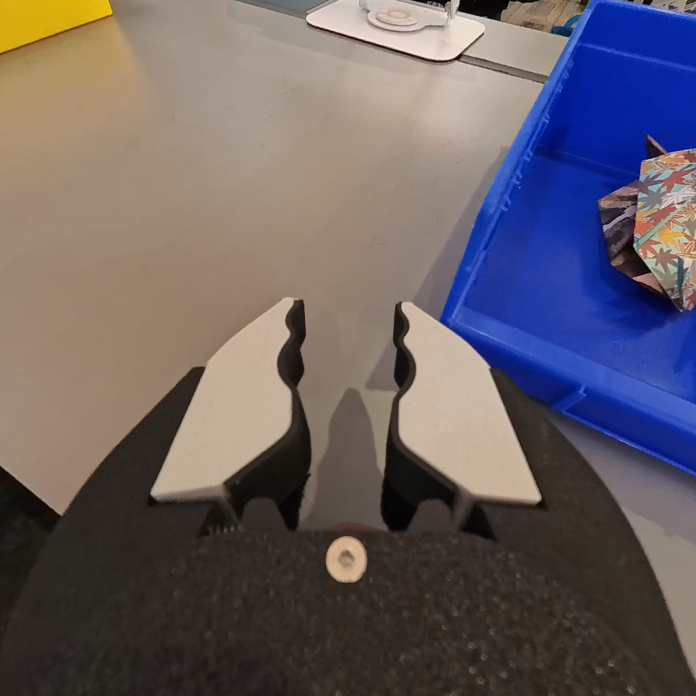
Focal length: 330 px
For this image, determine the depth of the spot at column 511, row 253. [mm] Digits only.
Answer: 238
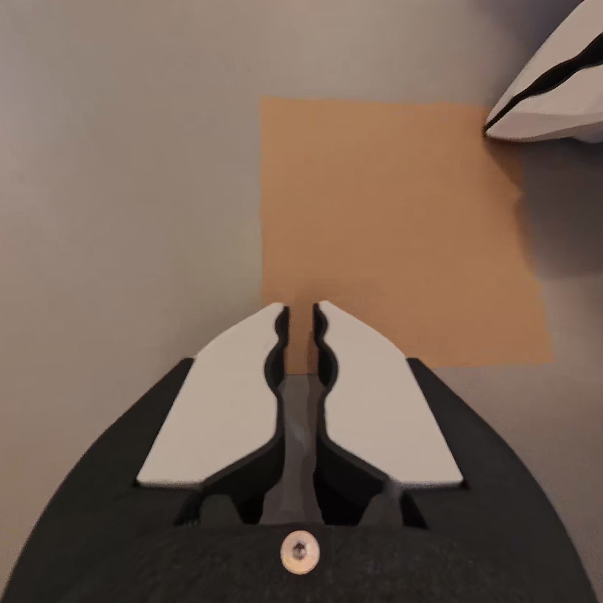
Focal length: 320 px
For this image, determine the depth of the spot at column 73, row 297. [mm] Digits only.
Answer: 157
